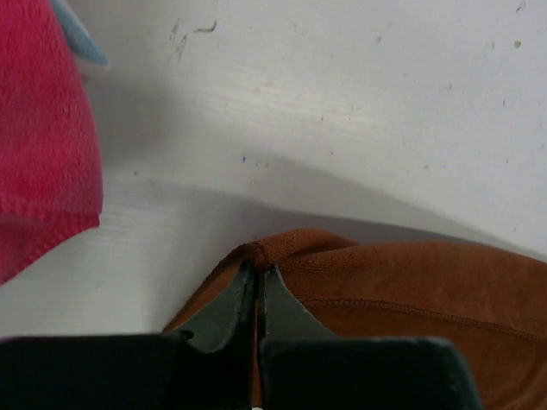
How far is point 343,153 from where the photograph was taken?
0.880 ft

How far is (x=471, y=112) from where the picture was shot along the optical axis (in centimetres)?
28.3

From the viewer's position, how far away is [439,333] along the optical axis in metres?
0.301

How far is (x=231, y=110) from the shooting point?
0.792 feet

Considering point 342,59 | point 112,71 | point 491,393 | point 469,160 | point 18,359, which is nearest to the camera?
point 18,359

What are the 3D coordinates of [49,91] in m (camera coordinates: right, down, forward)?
(-0.072, -0.036, 0.108)

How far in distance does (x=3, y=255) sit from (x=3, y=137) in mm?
51

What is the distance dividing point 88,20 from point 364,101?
7.69 inches

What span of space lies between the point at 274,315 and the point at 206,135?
0.597ft

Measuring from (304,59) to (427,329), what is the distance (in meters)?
0.248

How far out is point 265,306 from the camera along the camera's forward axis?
0.301ft

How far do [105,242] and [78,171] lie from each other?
13.8cm

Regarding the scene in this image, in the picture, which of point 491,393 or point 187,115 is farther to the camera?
point 491,393

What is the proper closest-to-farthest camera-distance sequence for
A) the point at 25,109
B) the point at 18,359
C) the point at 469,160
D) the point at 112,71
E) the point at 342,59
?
the point at 18,359 < the point at 25,109 < the point at 112,71 < the point at 342,59 < the point at 469,160

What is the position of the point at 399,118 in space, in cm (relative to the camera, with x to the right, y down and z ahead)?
(10.2, -7.0, 27.1)

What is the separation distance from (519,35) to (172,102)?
11.27 inches

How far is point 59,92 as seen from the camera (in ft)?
0.360

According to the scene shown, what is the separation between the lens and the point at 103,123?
0.226 m

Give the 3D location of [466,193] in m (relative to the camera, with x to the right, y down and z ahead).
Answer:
(0.178, -0.010, 0.305)

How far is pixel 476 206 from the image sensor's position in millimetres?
311

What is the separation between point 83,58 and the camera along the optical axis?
11.3 centimetres

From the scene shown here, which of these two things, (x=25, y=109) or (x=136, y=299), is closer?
(x=25, y=109)

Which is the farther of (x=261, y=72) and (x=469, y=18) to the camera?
(x=469, y=18)
